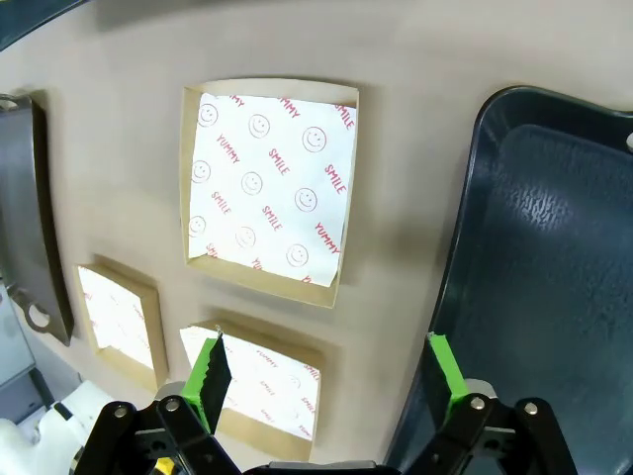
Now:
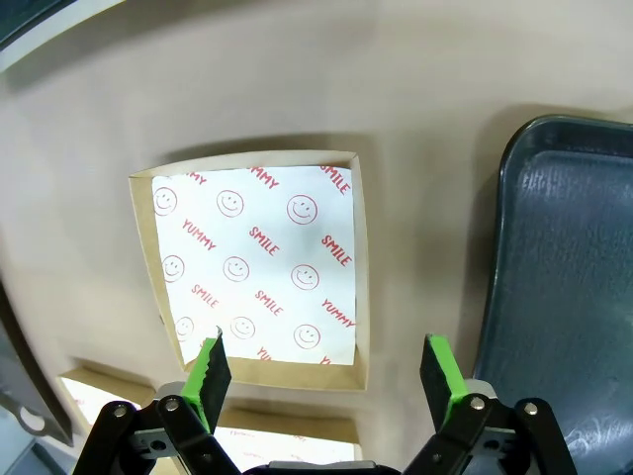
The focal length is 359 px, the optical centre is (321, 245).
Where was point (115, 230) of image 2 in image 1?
[162, 137]
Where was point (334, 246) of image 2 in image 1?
[334, 175]
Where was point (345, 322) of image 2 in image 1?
[332, 247]
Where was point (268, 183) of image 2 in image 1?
[291, 113]
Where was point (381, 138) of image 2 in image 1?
[387, 90]
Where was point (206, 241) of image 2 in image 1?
[233, 155]
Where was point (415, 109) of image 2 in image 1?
[418, 71]
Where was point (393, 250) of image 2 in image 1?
[382, 187]
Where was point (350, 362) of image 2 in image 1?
[327, 284]
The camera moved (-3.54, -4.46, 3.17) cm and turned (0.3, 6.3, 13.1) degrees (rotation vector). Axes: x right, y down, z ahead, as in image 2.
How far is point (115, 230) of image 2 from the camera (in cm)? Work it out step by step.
Same point in image 1: (162, 137)
Lens distortion: too large to triangulate
Estimated depth ~ 23.4 cm
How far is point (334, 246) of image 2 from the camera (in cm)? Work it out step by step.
Same point in image 1: (334, 175)
Lens distortion: small
Corrected for the turn = (334, 175) rotated by (-0.3, -6.3, -13.1) degrees = (279, 180)
Parallax in y = 180 - 246 = -66 px
Pixels from centre = 180 - 245 = -65 px
Depth = (focal length * move down - pixels from centre * move ahead) / parallax = (359 * (-4.46) - (-65) * 3.17) / (-66) = (-1601.14 - (-206.05)) / (-66) = -1395.09 / (-66) = 21.1 cm
